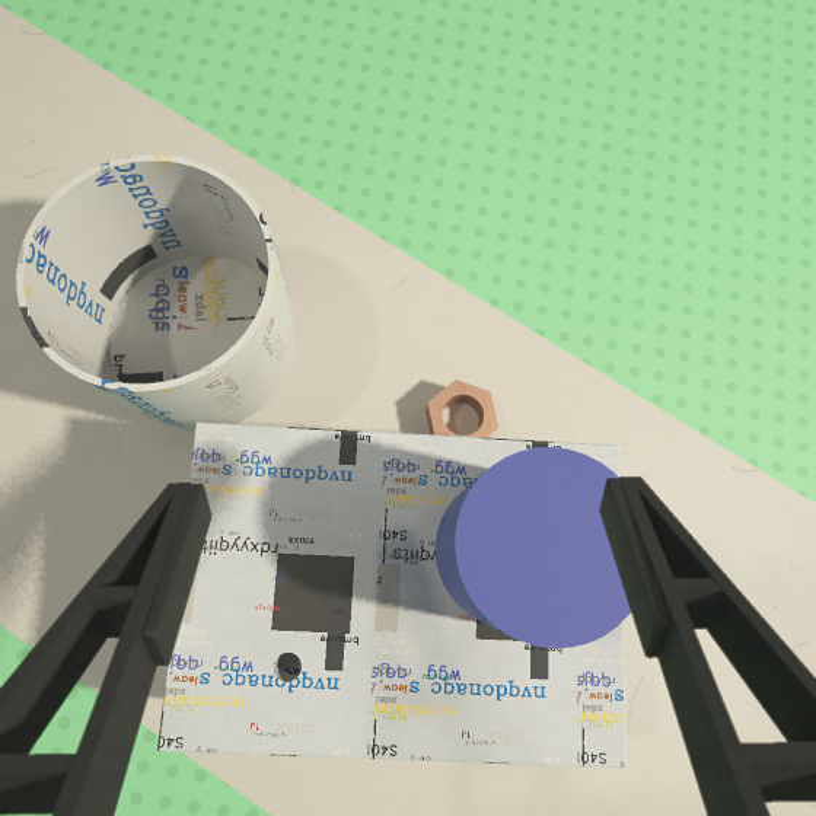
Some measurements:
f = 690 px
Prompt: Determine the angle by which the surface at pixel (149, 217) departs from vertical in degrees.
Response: About 1 degree

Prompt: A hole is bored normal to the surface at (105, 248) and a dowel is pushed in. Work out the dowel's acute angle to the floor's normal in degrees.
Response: About 89 degrees

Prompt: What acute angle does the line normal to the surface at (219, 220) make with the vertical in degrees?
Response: About 89 degrees

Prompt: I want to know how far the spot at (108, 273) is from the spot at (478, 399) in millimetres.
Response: About 152 mm

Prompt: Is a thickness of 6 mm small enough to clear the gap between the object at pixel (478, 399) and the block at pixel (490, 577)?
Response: No

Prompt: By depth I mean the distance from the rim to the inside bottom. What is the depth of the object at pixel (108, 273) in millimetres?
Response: About 67 mm

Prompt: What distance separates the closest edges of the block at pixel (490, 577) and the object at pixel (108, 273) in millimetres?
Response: About 10 mm

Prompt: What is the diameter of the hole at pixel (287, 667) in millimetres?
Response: About 8 mm

